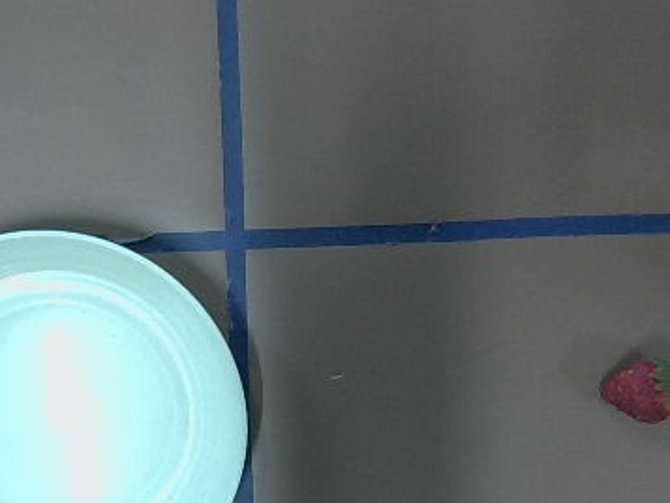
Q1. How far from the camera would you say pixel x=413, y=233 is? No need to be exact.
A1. 0.45m

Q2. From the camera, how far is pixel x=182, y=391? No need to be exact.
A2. 0.44m

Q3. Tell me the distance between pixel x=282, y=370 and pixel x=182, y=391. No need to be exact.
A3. 0.05m

